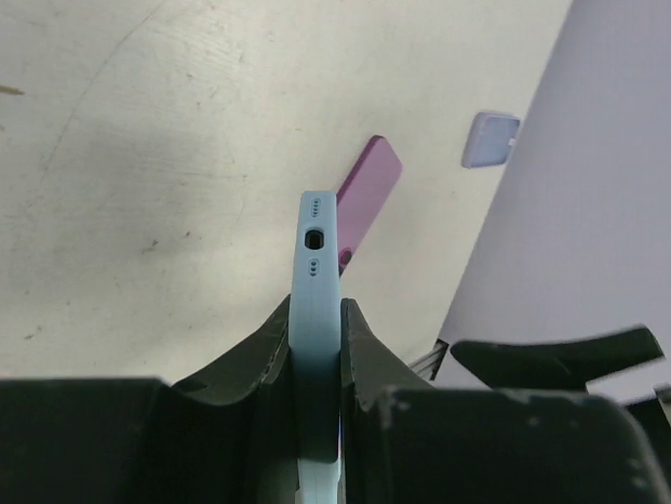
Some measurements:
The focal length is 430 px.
How do the spot at pixel [620, 43] and the case at [318, 262] compare, which is closer to the camera? Answer in a sentence.
The case at [318, 262] is nearer the lens.

Give me the direct distance from the case at [318, 262] to the purple slab at [366, 197]. A rough figure will do. Answer in a sentence.
My estimate is 0.31 m.

At what distance from the camera does the purple slab at [366, 197] appear? A rough figure will do. Tell me briefly.
Close to 0.43 m.

